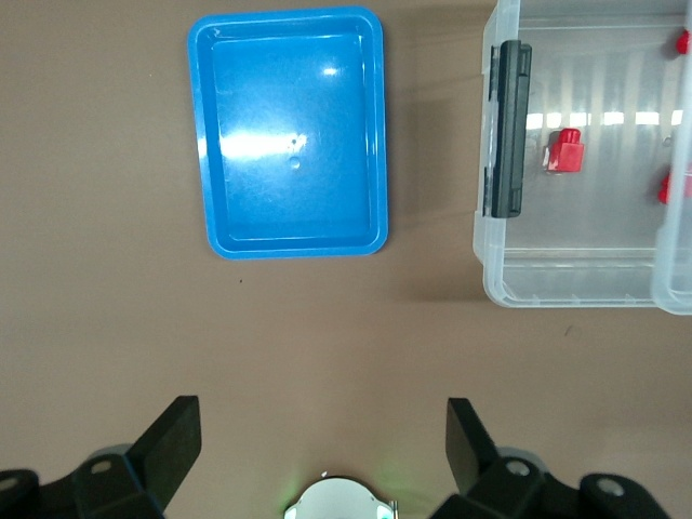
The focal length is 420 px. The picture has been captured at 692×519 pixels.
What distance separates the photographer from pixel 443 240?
634 millimetres

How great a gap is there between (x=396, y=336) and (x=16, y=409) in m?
0.66

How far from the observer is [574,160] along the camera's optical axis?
0.57 metres

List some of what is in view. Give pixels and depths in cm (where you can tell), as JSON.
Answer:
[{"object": "red block", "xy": [562, 150], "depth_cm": 56.4}, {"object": "clear box", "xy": [497, 270]}, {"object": "blue tray", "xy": [289, 129], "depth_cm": 60.7}]

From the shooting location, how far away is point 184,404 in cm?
14.1

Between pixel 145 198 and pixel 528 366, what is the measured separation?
0.66m

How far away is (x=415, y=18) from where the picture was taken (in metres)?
0.57

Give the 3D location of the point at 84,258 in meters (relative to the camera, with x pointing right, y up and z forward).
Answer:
(-0.417, 0.008, 0.656)

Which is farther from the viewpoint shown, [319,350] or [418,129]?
[319,350]

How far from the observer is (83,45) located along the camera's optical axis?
0.59 metres

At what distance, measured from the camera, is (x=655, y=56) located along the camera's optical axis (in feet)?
1.86

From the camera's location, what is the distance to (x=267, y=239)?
2.104ft

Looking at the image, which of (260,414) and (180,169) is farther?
(260,414)

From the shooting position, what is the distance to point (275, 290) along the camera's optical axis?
2.160ft

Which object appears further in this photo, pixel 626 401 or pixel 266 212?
pixel 626 401

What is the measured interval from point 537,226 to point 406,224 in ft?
0.64

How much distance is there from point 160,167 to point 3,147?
0.24 meters

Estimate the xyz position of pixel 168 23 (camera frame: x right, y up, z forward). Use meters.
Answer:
(-0.254, 0.337, 0.582)
